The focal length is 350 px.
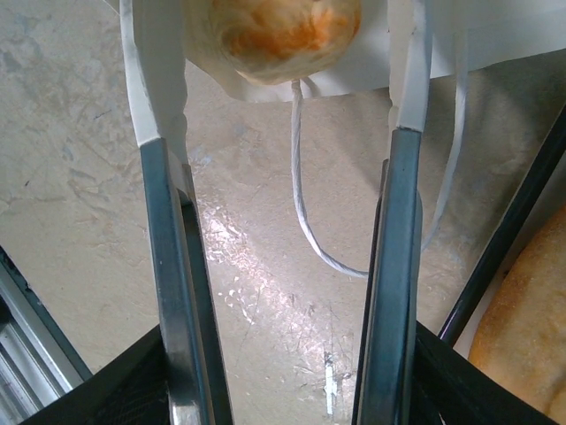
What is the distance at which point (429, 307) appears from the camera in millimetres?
183

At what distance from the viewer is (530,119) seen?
0.161 meters

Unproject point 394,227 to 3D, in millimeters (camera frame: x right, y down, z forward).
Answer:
(25, 4, 77)

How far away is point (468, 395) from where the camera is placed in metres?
0.060

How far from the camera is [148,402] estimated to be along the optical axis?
7.9 cm

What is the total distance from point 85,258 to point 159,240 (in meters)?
0.208

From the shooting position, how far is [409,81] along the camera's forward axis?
83 millimetres

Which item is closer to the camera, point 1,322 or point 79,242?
point 79,242

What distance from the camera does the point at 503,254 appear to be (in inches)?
6.20

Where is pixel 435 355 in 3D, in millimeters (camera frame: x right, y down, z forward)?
(32, 31, 73)

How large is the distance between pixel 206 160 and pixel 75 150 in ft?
0.347

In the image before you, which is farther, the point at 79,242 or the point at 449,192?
the point at 79,242

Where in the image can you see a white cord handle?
(299,204)

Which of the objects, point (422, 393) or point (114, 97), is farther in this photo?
point (114, 97)

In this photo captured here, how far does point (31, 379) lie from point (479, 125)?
14.73 inches

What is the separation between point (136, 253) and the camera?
23.8cm

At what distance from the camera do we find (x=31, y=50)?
0.248m

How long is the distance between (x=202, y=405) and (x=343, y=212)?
13.4 cm
